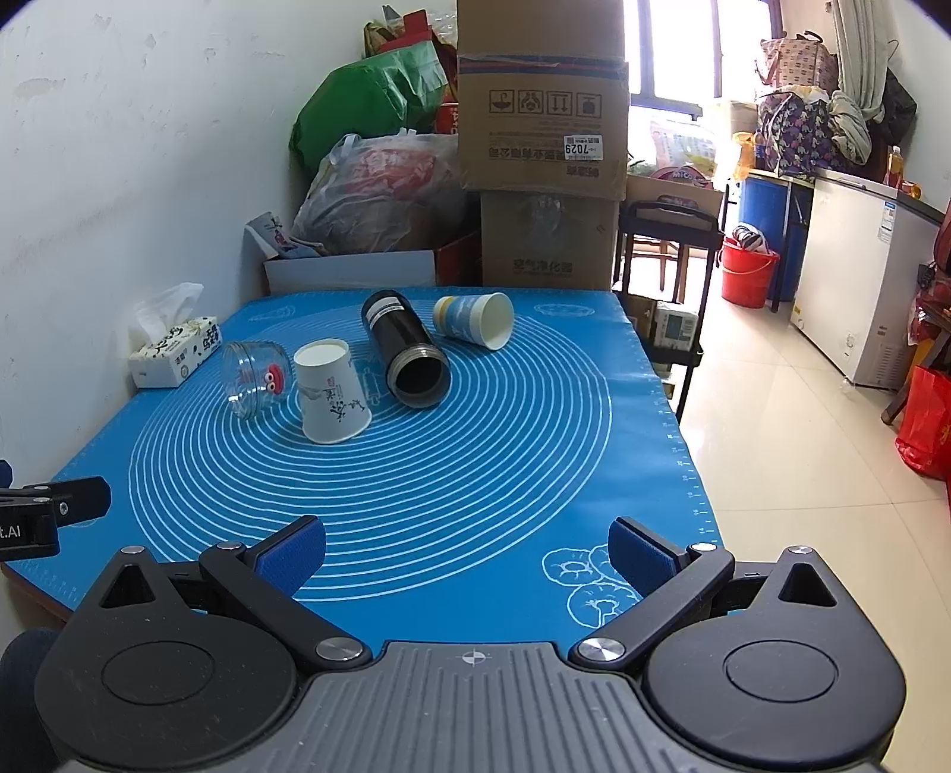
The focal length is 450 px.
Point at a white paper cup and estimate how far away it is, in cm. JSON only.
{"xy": [331, 401], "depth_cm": 37.7}
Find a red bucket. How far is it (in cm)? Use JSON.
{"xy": [748, 272], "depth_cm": 187.0}
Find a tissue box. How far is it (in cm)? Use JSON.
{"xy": [163, 363], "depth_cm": 47.6}
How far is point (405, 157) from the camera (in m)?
0.731
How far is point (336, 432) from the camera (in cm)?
39.2
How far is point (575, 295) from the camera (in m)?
0.706
